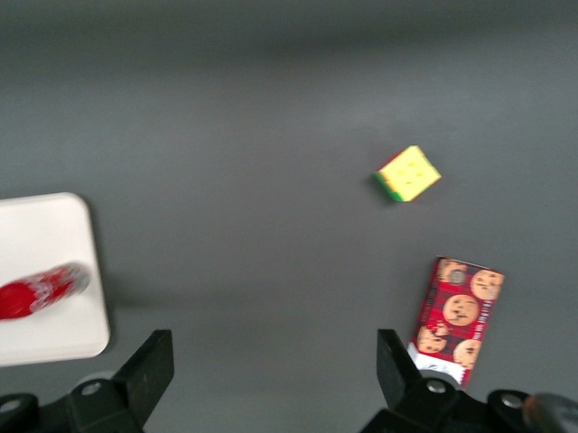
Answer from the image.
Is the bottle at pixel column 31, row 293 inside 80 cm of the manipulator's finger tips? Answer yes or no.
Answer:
Yes
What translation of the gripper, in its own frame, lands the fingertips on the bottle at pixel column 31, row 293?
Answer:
Left: 33.2 cm, down: 8.4 cm, forward: 28.2 cm
